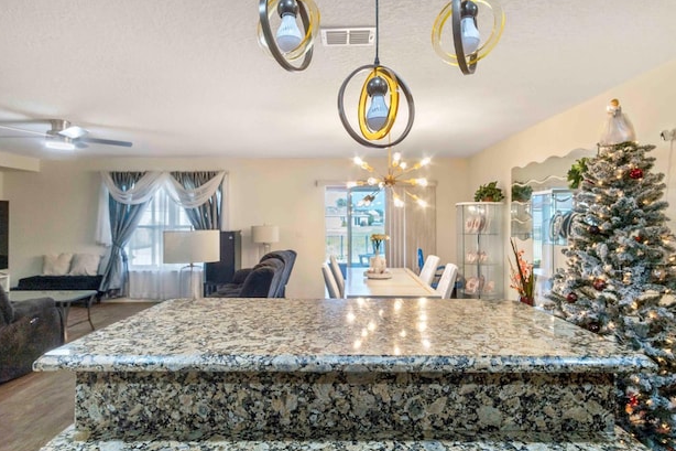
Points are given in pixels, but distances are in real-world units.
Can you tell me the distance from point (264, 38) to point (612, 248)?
180 centimetres

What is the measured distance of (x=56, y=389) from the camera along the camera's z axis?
304 cm

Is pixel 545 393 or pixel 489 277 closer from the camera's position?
pixel 545 393

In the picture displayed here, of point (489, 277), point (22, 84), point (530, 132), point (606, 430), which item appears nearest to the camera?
point (606, 430)

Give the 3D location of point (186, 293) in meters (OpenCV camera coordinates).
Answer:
(-2.47, 1.12, 6.01)

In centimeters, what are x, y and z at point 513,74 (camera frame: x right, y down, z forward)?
(124, -106, 255)

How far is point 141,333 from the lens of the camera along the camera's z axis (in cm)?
95

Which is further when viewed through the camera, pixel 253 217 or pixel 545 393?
pixel 253 217

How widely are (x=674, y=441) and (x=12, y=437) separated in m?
3.64

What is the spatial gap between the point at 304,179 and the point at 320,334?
5.32 m

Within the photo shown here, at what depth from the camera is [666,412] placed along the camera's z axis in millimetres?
1546

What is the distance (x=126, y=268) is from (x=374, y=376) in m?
6.39

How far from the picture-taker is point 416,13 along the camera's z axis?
72.1 inches

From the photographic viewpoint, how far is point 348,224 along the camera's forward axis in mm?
6178

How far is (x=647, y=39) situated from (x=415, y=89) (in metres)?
1.41

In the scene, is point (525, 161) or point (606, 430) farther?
point (525, 161)

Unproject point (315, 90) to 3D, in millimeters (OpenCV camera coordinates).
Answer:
(-176, -1056, 2874)

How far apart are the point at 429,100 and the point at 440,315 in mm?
2445

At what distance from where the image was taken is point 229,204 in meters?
6.13

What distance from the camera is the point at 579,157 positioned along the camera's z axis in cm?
330

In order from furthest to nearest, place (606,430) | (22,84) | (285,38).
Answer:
(22,84) → (285,38) → (606,430)

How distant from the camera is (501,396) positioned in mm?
806

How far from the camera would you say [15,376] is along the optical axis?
10.5ft
